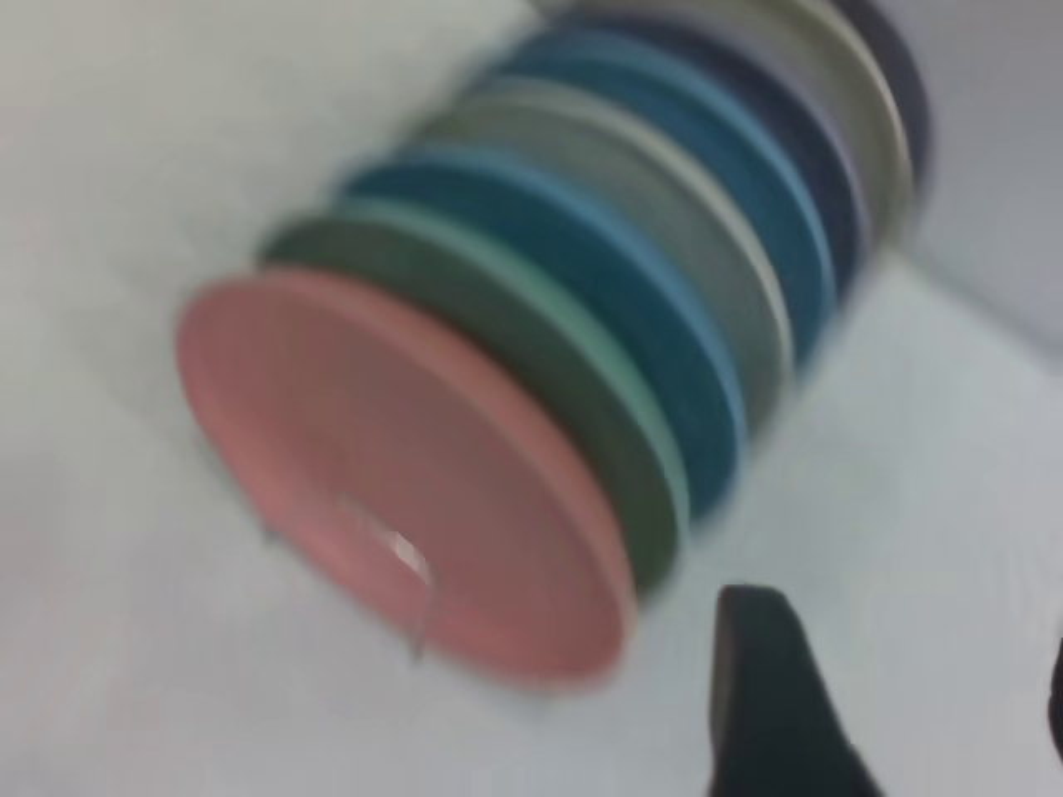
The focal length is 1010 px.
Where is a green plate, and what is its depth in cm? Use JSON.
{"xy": [392, 244], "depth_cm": 30.6}
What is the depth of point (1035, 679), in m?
0.51
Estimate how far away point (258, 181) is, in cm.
51.9
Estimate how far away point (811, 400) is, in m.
0.55
